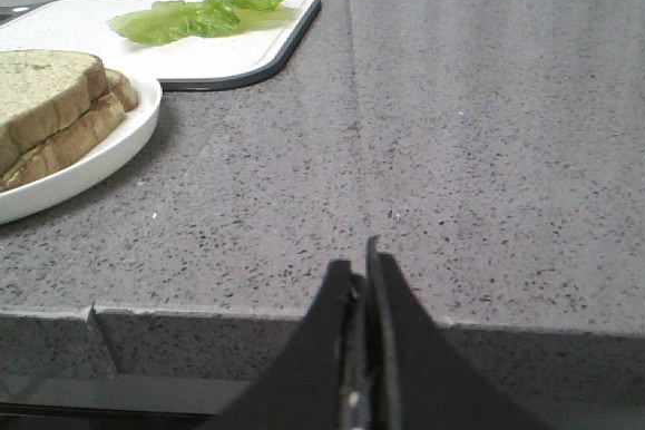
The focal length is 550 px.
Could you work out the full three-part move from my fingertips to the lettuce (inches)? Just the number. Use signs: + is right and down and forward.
-6.5, -0.3, +14.9

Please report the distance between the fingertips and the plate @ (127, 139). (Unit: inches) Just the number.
8.2

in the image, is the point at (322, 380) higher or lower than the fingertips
lower

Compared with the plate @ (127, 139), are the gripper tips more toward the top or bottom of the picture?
bottom

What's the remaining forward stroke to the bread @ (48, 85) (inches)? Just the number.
7.8

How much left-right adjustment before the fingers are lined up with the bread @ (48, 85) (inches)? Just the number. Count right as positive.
-6.8

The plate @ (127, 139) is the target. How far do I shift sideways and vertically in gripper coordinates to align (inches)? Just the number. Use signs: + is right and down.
-4.7, +0.9

